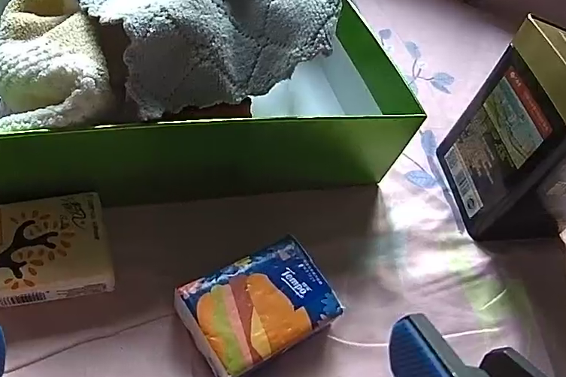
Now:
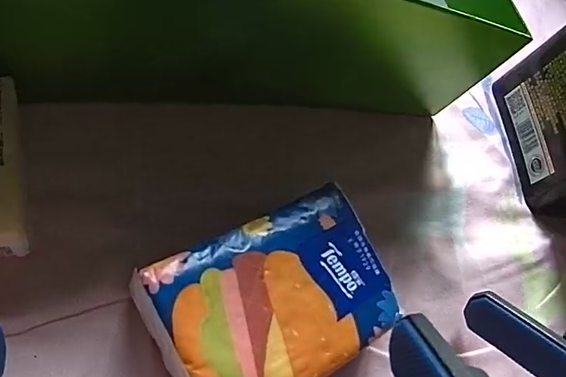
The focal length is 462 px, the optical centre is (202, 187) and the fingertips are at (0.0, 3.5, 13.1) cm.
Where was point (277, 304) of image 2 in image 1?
[256, 302]
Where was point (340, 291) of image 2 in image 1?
[295, 294]
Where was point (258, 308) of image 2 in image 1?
[244, 304]
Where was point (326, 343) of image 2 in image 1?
[288, 323]
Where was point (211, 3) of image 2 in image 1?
[203, 143]
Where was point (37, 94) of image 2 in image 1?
[113, 201]
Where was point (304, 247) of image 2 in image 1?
[271, 271]
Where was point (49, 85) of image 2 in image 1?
[118, 196]
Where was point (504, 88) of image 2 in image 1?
[443, 150]
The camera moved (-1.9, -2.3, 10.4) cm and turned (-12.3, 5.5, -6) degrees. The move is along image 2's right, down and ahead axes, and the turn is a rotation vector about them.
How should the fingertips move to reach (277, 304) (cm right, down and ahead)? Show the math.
Match in image 1: (256, 302)
Lens distortion: small
With the camera's turn undone = (256, 302) rotated by (12.3, -5.5, 6) degrees = (204, 203)
Disparity in y = 203 - 304 = -101 px
Pixels from centre = 203 - 187 = 16 px
Depth = (focal length * move down - pixels from centre * move ahead) / disparity = (462 * (-2.3) - 16 * 10.4) / (-101) = (-1062.6 - 166.4) / (-101) = -1229 / (-101) = 12.2 cm
Right of the camera ~ 2.1 cm
Down from the camera ~ 3.2 cm
Offset = (right, down, depth) - fingertips = (2.1, 3.2, 12.2) - (0.0, 3.5, 13.1) = (2.1, -0.3, -0.9) cm
Is that point where the fingertips would close? maybe
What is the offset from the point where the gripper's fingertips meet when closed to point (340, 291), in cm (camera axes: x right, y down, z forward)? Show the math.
Match in image 1: (295, 294)
Lens distortion: small
With the camera's turn undone = (295, 294) rotated by (12.3, -5.5, 6) degrees = (242, 199)
Disparity in x = 242 - 340 = -98 px
Pixels from centre = 242 - 202 = 40 px
Depth = (focal length * move right - pixels from centre * move ahead) / disparity = (462 * (-1.9) - 40 * 10.4) / (-98) = (-877.8 - 416) / (-98) = -1293.8 / (-98) = 13.2 cm
Right of the camera ~ 4.1 cm
Down from the camera ~ 3.1 cm
Offset = (right, down, depth) - fingertips = (4.1, 3.1, 13.2) - (0.0, 3.5, 13.1) = (4.1, -0.4, 0.1) cm
Is that point where the fingertips would close? maybe
